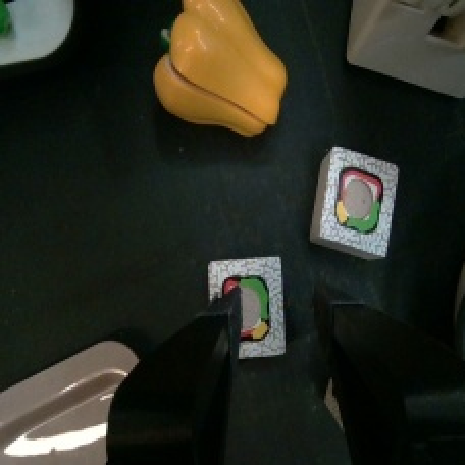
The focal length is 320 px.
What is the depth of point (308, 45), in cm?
18.7
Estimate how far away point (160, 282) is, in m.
0.173
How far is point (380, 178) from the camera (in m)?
0.164
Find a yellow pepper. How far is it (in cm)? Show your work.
Location: (219, 70)
Opposite edges: (171, 50), (283, 78)
Size in the image = sqrt((283 - 171)^2 + (78 - 50)^2) = 115 px
Physical size: about 5.6 cm
Distance from the camera = focal length * physical size / size in the image = 320 * 5.6 / 115 = 15.6 cm
